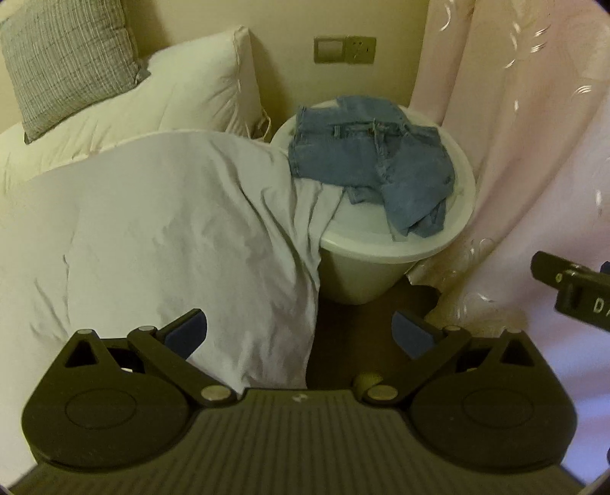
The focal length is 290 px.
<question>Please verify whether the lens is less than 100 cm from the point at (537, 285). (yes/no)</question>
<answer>Yes.</answer>
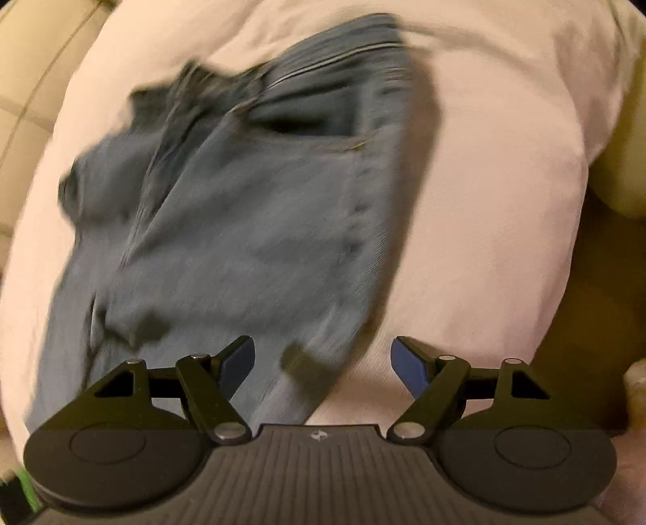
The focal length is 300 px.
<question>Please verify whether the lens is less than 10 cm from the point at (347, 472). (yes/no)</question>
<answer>Yes.</answer>
